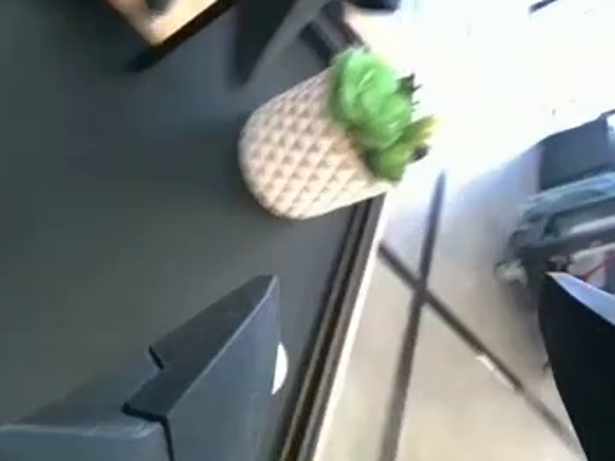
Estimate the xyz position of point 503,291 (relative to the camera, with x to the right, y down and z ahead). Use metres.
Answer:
(0.960, 0.299, 2.706)

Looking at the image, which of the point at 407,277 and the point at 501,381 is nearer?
the point at 407,277

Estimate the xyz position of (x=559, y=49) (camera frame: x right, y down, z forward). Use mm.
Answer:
(1828, -1308, 3901)

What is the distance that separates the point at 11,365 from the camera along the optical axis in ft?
1.29

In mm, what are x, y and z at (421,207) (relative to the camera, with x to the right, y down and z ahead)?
(480, -96, 2350)

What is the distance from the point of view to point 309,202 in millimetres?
564

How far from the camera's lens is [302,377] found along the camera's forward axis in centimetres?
56.7

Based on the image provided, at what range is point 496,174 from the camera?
9.822 feet

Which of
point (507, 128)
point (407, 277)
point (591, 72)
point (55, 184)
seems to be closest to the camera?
point (55, 184)

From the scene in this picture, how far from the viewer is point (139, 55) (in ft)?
1.74

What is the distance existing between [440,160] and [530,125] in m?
1.34

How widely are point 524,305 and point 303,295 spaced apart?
98.82 inches

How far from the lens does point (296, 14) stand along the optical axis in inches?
9.62

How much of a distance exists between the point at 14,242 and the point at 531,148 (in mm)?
3532

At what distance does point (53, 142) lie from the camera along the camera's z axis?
0.45 meters

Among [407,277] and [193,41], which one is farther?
[407,277]

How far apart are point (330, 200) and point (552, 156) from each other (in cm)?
328.6

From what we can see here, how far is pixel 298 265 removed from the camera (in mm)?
606

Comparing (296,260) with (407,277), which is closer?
(296,260)

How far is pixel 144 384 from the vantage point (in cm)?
6.9

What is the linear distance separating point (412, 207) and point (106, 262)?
1.94 meters

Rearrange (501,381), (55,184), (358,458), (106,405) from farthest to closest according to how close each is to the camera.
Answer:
(501,381), (358,458), (55,184), (106,405)

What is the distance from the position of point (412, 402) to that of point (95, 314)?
1.71m
